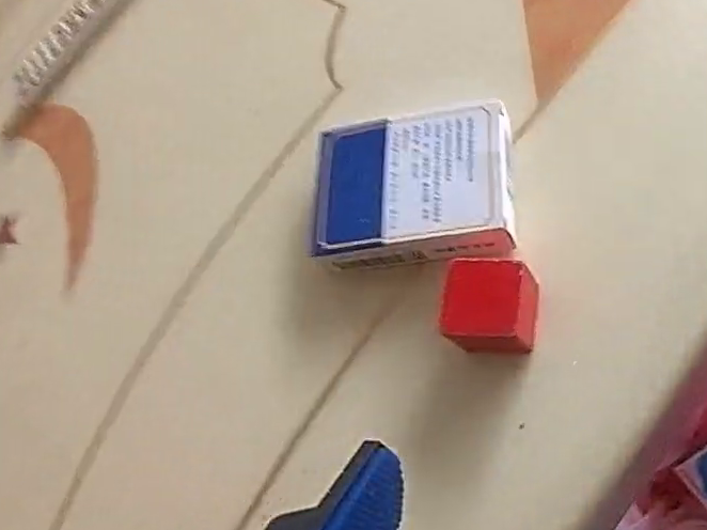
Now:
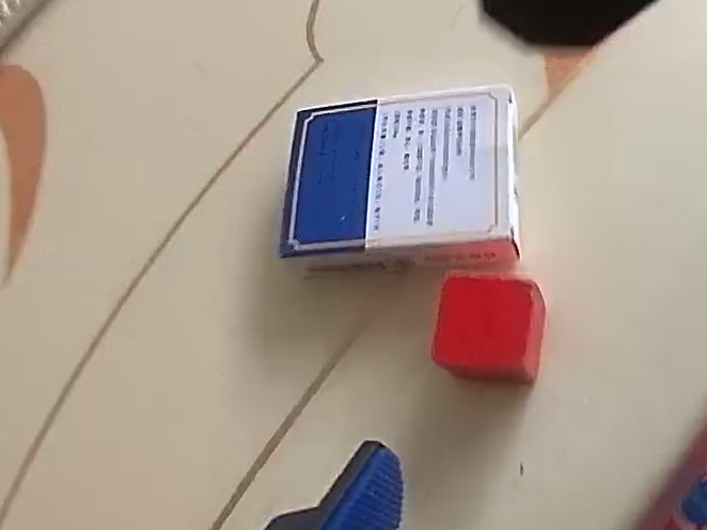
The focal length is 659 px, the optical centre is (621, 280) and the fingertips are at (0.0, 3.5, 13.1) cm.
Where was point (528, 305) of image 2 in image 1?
[518, 282]
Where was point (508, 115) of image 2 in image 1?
[500, 125]
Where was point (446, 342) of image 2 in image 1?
[451, 318]
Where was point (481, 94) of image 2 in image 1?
[476, 108]
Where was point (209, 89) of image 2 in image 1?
[243, 117]
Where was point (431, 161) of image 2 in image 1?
[436, 168]
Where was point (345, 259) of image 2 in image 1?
[367, 254]
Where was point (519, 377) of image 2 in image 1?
[516, 346]
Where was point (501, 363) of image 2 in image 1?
[497, 334]
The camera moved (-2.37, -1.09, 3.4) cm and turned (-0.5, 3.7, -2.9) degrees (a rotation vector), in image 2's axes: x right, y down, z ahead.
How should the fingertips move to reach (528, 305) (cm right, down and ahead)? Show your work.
Match in image 1: (518, 282)
Lens distortion: small
Without the rotation = (518, 282) rotated by (0.5, -3.7, 2.9) degrees = (474, 270)
Shift in x = 474 − 528 = -54 px
Pixels from centre = 474 − 621 = -147 px
Depth = (focal length × move right − pixels from centre × move ahead) ÷ shift = (659 × (-2.37) − (-147) × 3.4) ÷ (-54) = (-1561.83 − (-499.8)) ÷ (-54) = -1062.03 ÷ (-54) = 19.7 cm
Right of the camera = (x − centre x) × depth ÷ focal length = (528 − 621) × 19.7 ÷ 659 = -2.8 cm
Down from the camera = (y − centre y) × depth ÷ focal length = (305 − 280) × 19.7 ÷ 659 = 0.7 cm
Offset = (right, down, depth) − fingertips = (-2.8, 0.7, 19.7) − (0.0, 3.5, 13.1) = (-2.8, -2.8, 6.6) cm
Between the fingers? no
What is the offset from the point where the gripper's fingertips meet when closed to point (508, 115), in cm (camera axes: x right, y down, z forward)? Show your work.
Match in image 1: (500, 125)
Lens distortion: small
Without the rotation = (500, 125) rotated by (0.5, -3.7, 2.9) degrees = (463, 110)
Shift in x = 463 − 508 = -45 px
Pixels from centre = 463 − 621 = -158 px
Depth = (focal length × move right − pixels from centre × move ahead) ÷ shift = (659 × (-2.37) − (-158) × 3.4) ÷ (-45) = (-1561.83 − (-537.2)) ÷ (-45) = -1024.63 ÷ (-45) = 22.8 cm
Right of the camera ≈ -4.0 cm
Down from the camera ≈ -5.8 cm
Offset = (right, down, depth) − fingertips = (-4.0, -5.8, 22.8) − (0.0, 3.5, 13.1) = (-4.0, -9.3, 9.7) cm
Between the fingers? no
